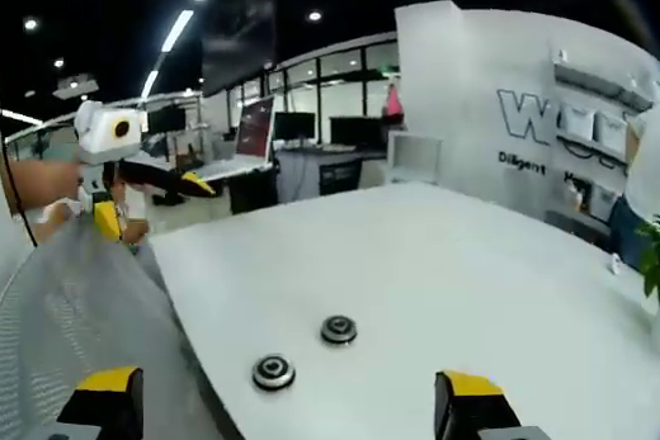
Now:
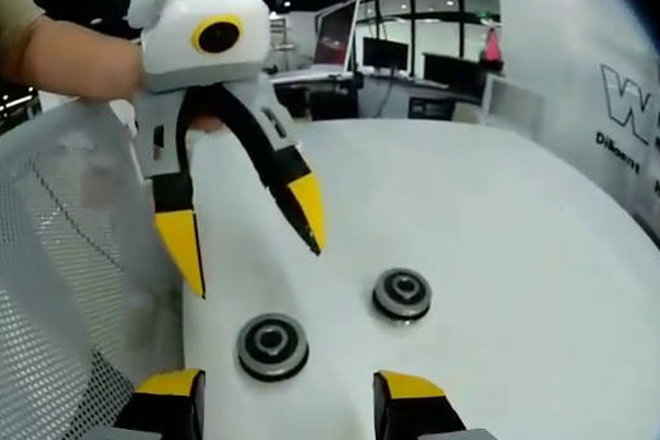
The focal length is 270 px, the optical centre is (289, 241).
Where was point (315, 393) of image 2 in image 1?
[304, 392]
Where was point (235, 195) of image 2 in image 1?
[204, 284]
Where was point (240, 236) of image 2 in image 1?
[221, 313]
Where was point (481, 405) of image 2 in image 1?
[407, 377]
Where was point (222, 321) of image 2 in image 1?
[232, 367]
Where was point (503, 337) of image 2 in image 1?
[412, 339]
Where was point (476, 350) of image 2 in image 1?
[395, 350]
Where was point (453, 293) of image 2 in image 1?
[372, 322]
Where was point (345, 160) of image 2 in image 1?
[278, 244]
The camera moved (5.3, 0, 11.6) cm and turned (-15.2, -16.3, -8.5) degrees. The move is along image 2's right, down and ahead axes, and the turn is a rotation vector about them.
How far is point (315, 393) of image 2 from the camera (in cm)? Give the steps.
Match in image 1: (304, 392)
Lens distortion: too large to triangulate
Depth ~ 14.0 cm
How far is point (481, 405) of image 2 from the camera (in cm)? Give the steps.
Match in image 1: (407, 377)
Lens distortion: too large to triangulate
Depth ~ 11.5 cm
